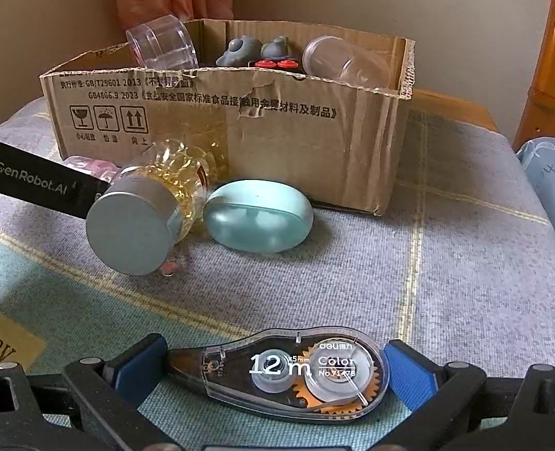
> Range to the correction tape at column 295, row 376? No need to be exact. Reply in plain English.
Relative to the camera, the correction tape at column 295, row 376 sits at a depth of 12 cm.
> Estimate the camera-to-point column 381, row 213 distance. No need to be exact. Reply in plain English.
The estimated depth of point column 381, row 213 from the camera is 22 cm.
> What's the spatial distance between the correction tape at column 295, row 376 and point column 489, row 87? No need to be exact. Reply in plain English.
The real-world distance between the correction tape at column 295, row 376 and point column 489, row 87 is approximately 94 cm.
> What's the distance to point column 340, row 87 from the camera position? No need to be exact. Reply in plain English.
Point column 340, row 87 lies at roughly 18 cm from the camera.
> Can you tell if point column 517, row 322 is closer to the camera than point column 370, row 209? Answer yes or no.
Yes.
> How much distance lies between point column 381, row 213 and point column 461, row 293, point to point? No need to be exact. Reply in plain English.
The direct distance between point column 381, row 213 and point column 461, row 293 works out to 7 cm.
